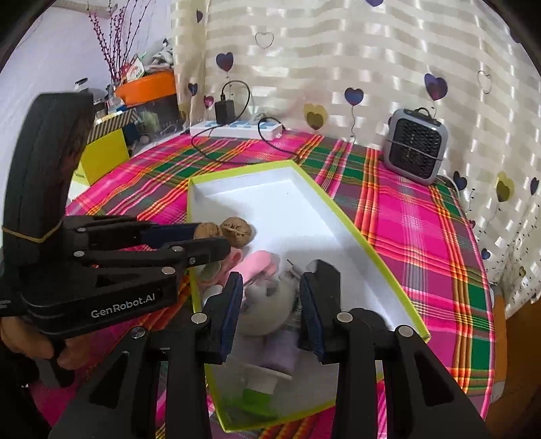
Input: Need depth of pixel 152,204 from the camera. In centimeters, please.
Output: 28 cm.
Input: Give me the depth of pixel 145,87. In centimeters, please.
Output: 40 cm.
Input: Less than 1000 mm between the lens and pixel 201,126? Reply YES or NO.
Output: YES.
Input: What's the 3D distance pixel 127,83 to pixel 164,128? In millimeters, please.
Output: 208 mm.
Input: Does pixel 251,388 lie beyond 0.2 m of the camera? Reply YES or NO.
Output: NO.
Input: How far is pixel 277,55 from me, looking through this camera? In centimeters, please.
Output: 39 cm.
